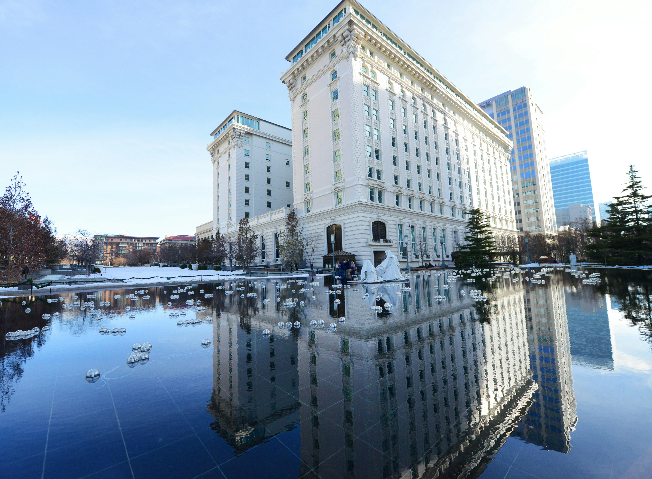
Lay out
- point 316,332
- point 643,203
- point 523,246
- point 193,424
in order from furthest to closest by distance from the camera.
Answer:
point 523,246, point 643,203, point 316,332, point 193,424

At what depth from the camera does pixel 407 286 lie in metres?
19.0

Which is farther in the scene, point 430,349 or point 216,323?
point 216,323

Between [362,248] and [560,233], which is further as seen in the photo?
[560,233]

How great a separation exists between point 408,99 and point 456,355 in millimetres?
47413

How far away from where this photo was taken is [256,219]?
5372cm

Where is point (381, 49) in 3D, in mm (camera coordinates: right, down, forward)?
(7797, -26630, 40312)

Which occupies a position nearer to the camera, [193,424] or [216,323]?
[193,424]

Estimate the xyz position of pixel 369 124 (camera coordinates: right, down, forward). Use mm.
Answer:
(5679, -15140, 37781)

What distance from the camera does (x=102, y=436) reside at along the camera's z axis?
308 centimetres

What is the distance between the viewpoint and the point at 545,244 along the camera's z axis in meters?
67.0

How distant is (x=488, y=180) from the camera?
66.0m

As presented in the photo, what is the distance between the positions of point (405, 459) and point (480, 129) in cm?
7851

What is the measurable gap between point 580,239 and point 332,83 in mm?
65550

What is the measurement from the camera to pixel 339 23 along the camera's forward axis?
119 ft

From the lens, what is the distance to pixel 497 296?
12.5 metres

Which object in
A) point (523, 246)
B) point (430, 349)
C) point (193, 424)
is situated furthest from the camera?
point (523, 246)

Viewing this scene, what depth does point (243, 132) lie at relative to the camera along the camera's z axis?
194 feet

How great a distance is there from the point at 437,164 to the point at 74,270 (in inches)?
2524

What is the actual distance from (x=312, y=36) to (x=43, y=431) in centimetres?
5006

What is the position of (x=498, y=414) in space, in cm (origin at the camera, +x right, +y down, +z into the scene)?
(200, 203, 334)

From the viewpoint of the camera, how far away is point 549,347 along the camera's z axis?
5.61 metres

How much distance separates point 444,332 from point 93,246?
58.8 metres
